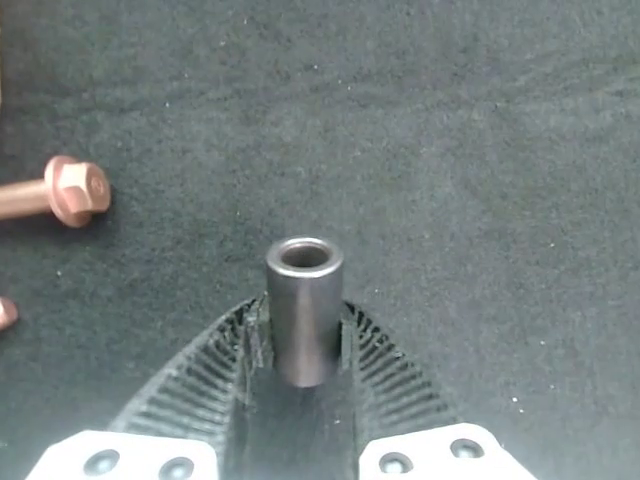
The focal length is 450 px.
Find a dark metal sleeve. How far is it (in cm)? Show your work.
Pixel: (305, 285)
Endpoints: (305, 237), (305, 387)
Size in the image = 387 - 237 = 150 px
True size: about 3.9 cm
Distance = focal length * true size / size in the image = 450 * 3.9 / 150 = 11.7 cm
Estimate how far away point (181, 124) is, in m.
0.15
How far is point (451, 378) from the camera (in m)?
0.14
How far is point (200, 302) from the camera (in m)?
0.15
